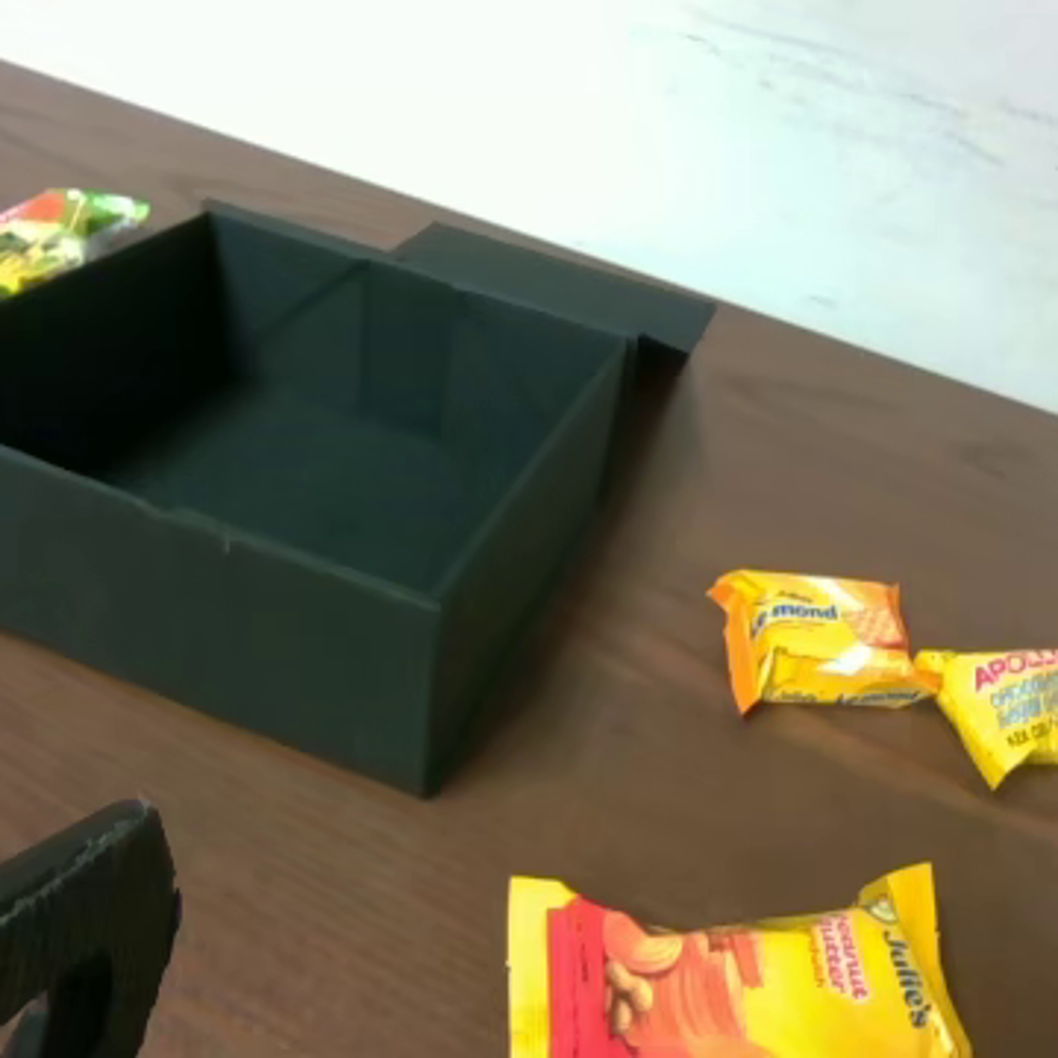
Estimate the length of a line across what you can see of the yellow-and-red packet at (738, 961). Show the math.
Physical size ≈ 11.2 cm
Endpoints: (509, 961), (938, 961)
Apparent size = 938 − 509 = 429 px
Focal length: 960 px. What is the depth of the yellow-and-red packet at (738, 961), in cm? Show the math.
Distance = focal length × physical size / apparent size = 960 × 11.2 / 429 = 25.1 cm
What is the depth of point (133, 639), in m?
0.285
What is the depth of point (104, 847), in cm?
8.4
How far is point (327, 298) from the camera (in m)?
0.407
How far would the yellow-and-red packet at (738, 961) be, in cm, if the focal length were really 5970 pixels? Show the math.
Distance = focal length × physical size / apparent size = 5970 × 11.2 / 429 = 155.9 cm
